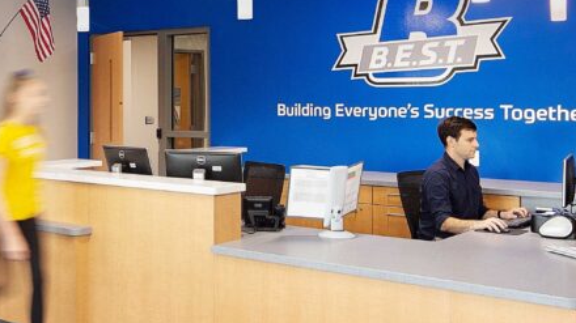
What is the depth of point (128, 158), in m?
5.488
